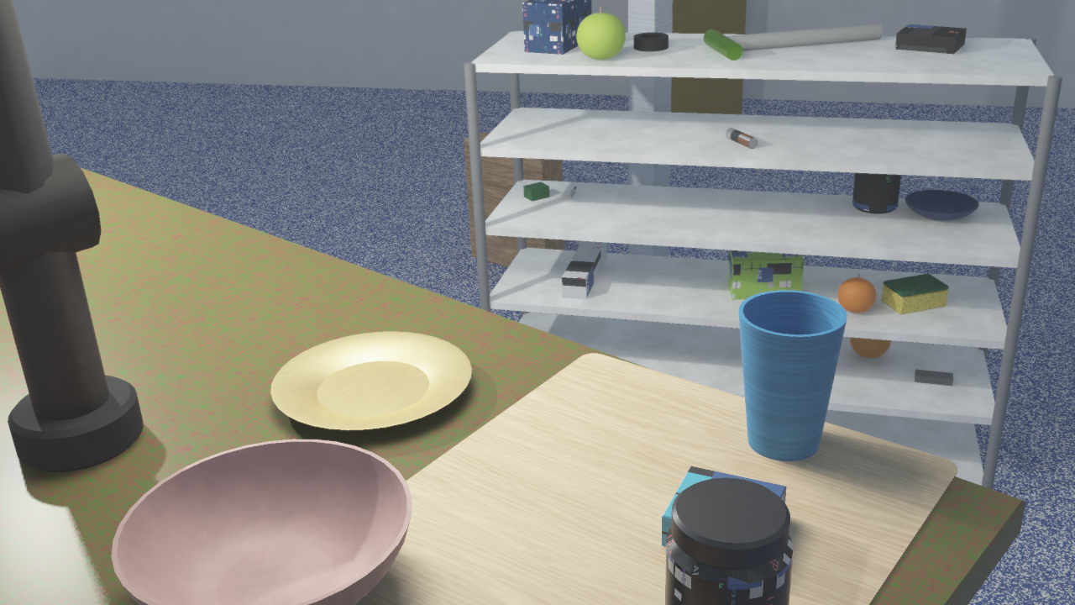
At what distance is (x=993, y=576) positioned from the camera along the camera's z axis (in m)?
1.650

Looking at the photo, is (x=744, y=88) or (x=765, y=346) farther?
(x=744, y=88)

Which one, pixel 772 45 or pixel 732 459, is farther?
pixel 772 45

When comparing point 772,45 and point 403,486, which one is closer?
point 403,486

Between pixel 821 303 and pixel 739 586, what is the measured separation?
32.6 centimetres

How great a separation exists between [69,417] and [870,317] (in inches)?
52.56

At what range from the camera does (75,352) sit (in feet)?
2.604

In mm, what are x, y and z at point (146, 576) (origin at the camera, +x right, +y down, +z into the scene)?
(-233, 163, 654)

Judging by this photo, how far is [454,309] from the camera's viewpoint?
3.391 ft

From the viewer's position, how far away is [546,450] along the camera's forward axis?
808 mm

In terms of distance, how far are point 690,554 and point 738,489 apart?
45mm

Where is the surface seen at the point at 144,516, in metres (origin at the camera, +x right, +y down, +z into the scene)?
(-0.244, 0.133, 0.680)

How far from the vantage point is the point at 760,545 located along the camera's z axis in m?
0.498

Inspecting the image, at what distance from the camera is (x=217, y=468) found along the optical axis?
2.376ft

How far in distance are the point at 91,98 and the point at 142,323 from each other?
151.69 inches

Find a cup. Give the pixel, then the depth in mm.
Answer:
(789, 369), 742 mm

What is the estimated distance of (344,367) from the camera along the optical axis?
0.929 m

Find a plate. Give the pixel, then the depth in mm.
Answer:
(371, 381), 907 mm

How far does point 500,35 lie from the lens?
424.8 centimetres
